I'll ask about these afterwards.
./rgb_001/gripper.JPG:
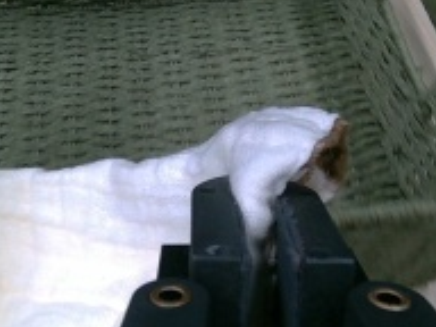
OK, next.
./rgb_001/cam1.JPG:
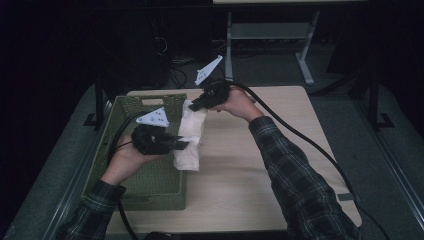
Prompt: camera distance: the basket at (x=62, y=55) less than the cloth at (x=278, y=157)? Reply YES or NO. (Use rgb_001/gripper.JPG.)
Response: NO

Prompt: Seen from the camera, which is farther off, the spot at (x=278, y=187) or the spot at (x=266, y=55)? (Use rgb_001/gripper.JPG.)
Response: The spot at (x=266, y=55)

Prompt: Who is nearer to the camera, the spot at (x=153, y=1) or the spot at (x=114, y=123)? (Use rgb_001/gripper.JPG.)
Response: The spot at (x=114, y=123)

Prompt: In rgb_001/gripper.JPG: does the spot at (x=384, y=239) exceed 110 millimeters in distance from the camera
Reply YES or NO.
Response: YES

